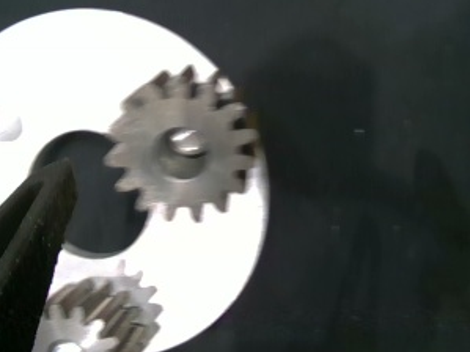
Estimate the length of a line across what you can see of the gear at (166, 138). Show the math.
Real size ≈ 4.0 cm
Edge pixels: (116, 121), (248, 167)
Size in pixels = √((248 − 116)² + (167 − 121)²) = 140 px
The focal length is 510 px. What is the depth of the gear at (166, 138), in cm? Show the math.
Distance = focal length × real size ÷ size in pixels = 510 × 4.0 ÷ 140 = 14.6 cm
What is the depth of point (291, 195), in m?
0.19
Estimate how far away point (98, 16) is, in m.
0.18
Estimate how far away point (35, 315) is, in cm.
10.0
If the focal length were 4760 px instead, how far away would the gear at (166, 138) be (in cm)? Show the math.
Distance = focal length × real size ÷ size in pixels = 4760 × 4.0 ÷ 140 = 136.0 cm
